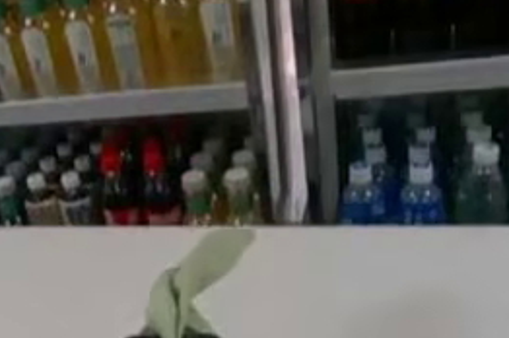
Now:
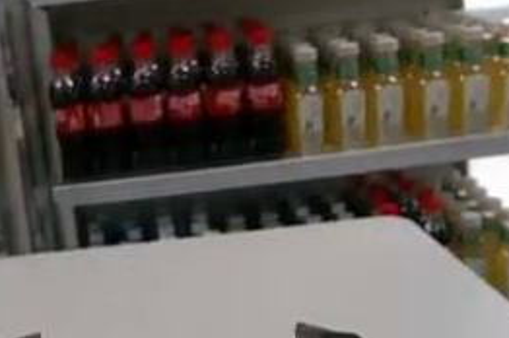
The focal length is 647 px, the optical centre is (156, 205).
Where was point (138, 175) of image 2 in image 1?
[455, 58]
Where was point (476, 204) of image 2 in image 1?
out of view
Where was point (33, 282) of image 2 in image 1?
[389, 299]
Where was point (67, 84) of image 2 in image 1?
out of view
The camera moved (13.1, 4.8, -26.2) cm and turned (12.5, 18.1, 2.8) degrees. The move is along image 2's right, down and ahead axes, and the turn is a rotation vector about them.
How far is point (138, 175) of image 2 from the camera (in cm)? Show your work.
In image 1: (455, 58)
Lens distortion: small
With the camera's turn undone = (455, 58) rotated by (-12.5, -18.1, -2.8) degrees = (224, 201)
Shift in x = 224 - 138 = 86 px
Pixels from centre = 224 - 156 = 68 px
Depth = (focal length × move right - pixels from centre × move ahead) / shift = (647 × 13.1 - 68 × (-26.2)) / 86 = (8475.7 - (-1781.6)) / 86 = 10257.3 / 86 = 119.3 cm
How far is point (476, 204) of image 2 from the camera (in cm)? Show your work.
In image 1: out of view, so can't triangulate
Depth by eye ≈ 124.1 cm
